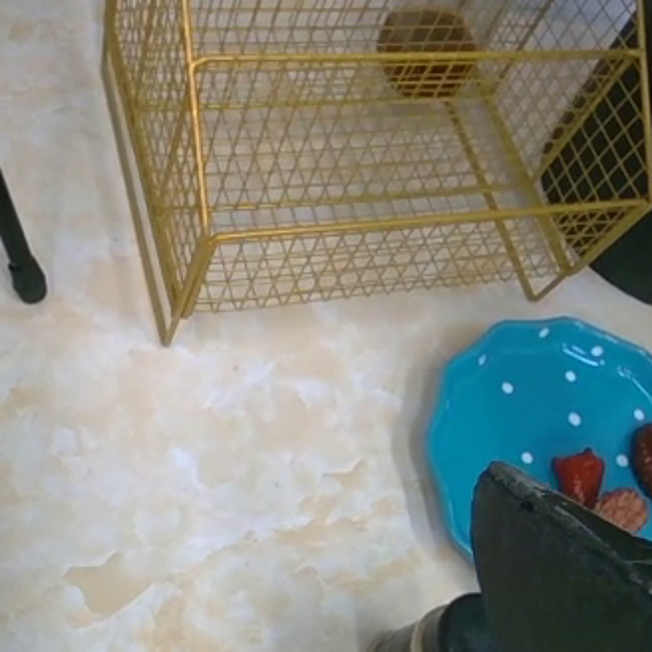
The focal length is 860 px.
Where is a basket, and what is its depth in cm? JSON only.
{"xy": [326, 191], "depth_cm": 57.1}
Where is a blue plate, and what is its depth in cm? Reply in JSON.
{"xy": [555, 386], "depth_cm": 53.0}
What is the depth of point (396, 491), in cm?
48.8
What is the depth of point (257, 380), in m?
0.50
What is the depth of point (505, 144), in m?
0.62
